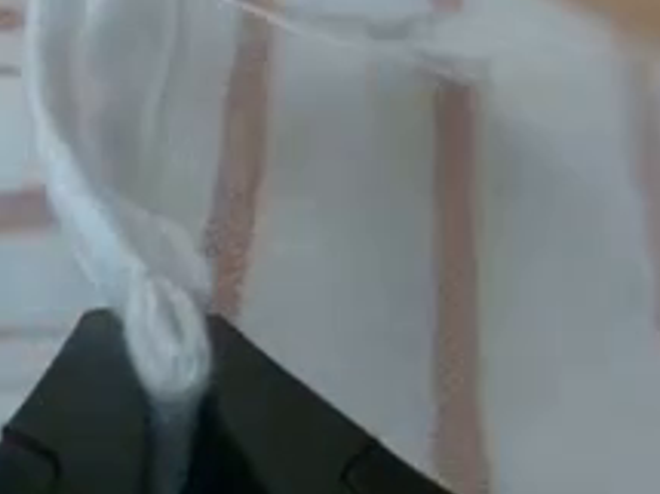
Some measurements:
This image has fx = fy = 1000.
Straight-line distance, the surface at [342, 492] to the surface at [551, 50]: 0.18 metres.
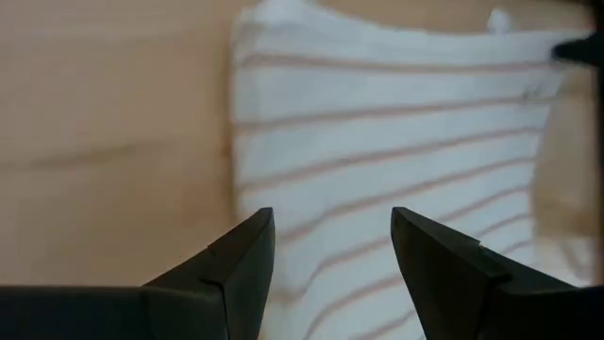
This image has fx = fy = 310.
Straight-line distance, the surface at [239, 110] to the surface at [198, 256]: 0.12 metres.
